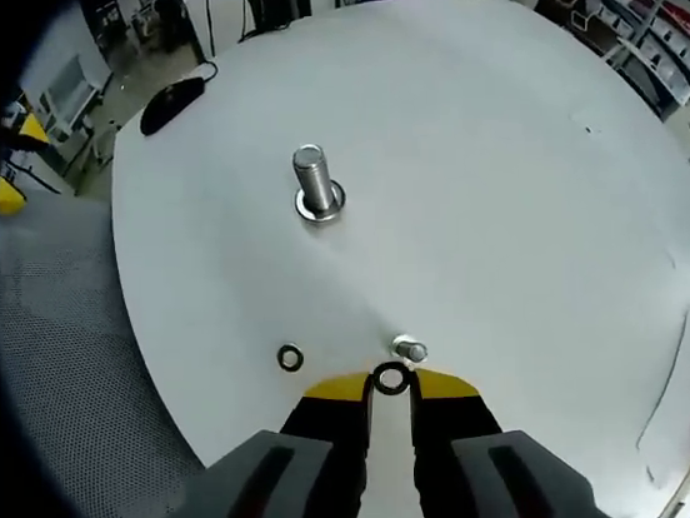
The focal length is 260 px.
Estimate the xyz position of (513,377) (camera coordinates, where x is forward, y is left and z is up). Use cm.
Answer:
(15.5, -12.4, -9.1)

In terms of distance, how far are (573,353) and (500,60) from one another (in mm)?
417

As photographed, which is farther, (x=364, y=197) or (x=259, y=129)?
(x=259, y=129)

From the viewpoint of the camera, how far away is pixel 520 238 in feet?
0.613

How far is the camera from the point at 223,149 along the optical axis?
0.242m

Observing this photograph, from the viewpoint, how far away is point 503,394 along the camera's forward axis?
152 millimetres

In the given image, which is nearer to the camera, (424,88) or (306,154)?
(306,154)

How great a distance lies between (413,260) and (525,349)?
0.116 meters

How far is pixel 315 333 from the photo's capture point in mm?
180

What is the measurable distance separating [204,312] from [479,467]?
0.210 metres

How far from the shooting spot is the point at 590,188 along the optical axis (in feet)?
0.643

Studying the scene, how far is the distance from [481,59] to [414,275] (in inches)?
13.97

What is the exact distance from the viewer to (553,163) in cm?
20.8

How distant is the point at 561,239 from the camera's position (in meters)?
0.183

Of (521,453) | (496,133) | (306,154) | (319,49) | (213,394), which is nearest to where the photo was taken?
(521,453)

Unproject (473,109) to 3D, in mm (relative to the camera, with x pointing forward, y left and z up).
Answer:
(234, -137, 168)

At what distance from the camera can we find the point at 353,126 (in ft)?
0.767

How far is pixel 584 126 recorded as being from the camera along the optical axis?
225mm

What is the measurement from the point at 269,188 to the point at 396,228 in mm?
115

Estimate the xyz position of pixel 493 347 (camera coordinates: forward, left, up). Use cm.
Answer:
(16.5, -10.7, -6.6)

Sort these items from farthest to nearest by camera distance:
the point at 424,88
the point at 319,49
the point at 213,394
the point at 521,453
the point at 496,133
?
the point at 319,49 → the point at 424,88 → the point at 496,133 → the point at 213,394 → the point at 521,453

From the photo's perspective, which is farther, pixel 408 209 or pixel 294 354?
pixel 408 209

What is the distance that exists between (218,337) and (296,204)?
0.121 m
